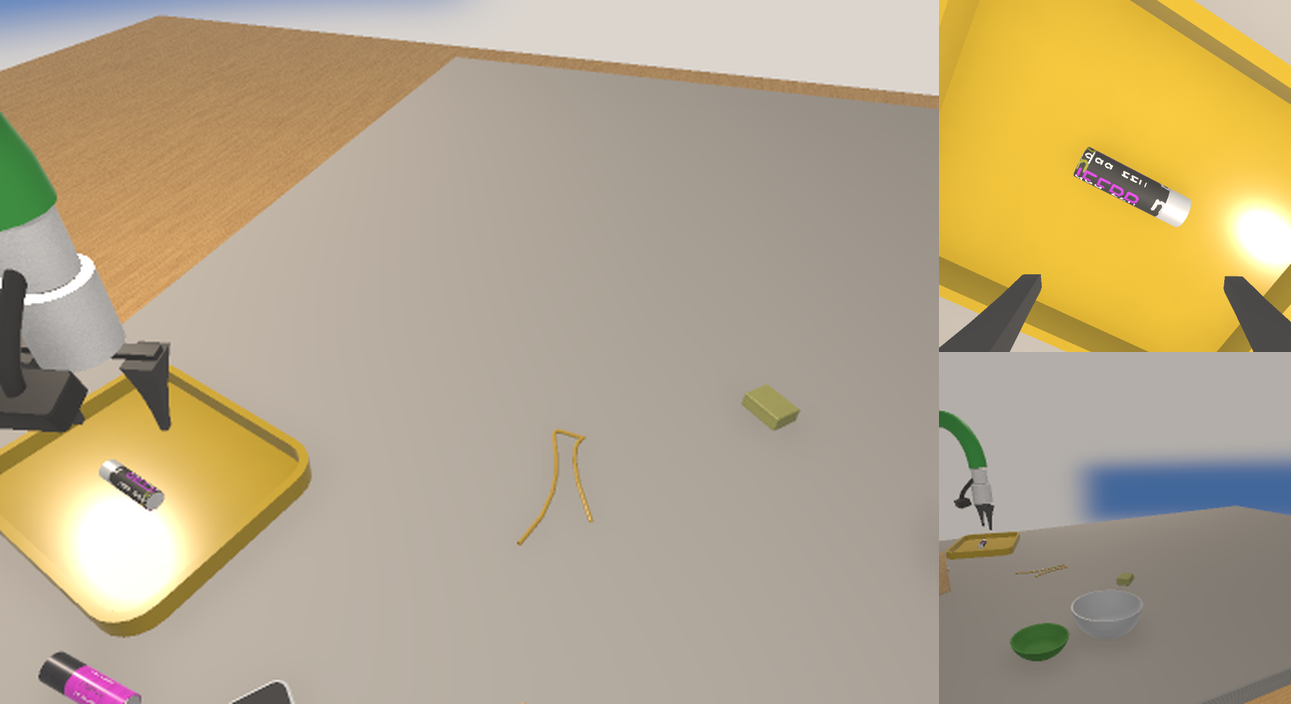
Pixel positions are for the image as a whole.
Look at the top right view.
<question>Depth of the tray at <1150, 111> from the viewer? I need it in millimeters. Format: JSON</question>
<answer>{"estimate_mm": 138}</answer>
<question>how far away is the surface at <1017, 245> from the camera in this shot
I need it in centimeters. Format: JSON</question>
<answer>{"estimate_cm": 16.5}</answer>
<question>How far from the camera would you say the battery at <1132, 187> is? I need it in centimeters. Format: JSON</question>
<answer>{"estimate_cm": 13.1}</answer>
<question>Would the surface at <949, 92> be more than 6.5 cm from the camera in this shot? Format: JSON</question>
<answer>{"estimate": true}</answer>
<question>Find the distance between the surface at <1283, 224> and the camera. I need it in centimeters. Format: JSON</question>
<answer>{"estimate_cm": 14.8}</answer>
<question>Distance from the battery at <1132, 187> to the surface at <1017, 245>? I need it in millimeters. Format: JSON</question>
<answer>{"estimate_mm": 89}</answer>
